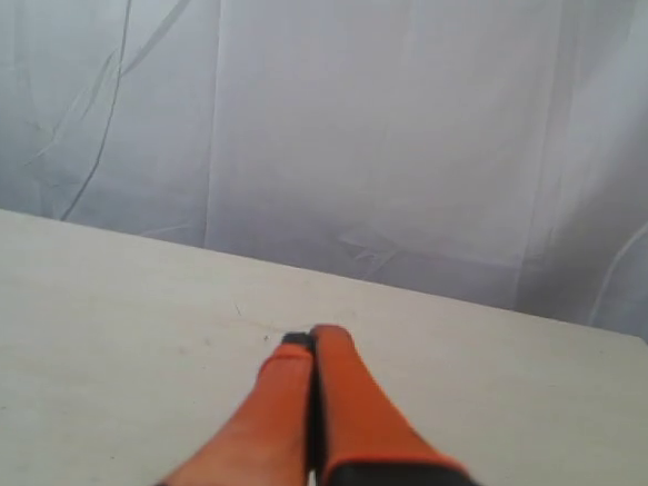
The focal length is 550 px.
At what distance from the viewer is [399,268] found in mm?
832

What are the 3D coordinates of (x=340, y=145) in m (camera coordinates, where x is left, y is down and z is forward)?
(-0.024, -0.141, 0.786)

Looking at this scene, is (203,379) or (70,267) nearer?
(203,379)

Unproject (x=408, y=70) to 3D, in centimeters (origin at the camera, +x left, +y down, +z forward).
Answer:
(-11.5, -23.4, 74.0)

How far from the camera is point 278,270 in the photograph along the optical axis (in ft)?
2.324

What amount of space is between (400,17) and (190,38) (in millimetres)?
295

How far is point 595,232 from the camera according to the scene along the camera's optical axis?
77.8 centimetres

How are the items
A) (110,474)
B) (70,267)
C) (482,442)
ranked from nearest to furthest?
(110,474), (482,442), (70,267)

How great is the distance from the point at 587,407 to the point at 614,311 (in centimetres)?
32.5

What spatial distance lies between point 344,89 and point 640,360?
0.501 metres

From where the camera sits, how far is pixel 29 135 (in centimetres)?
85.9

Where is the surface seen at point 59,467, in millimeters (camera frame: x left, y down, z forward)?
(175, 148, 368)

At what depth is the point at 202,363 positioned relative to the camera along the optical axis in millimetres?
498

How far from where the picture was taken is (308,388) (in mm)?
91

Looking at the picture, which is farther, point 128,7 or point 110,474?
point 128,7

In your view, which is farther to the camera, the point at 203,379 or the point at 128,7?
the point at 128,7

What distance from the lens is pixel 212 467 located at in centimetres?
6.8

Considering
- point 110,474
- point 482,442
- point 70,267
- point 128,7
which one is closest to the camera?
point 110,474

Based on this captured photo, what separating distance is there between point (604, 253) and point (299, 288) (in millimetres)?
443

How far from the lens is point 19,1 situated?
2.579 ft

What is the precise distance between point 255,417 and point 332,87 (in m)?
0.723

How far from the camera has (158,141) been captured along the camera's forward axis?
0.830m

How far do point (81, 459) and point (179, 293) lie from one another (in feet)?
0.821
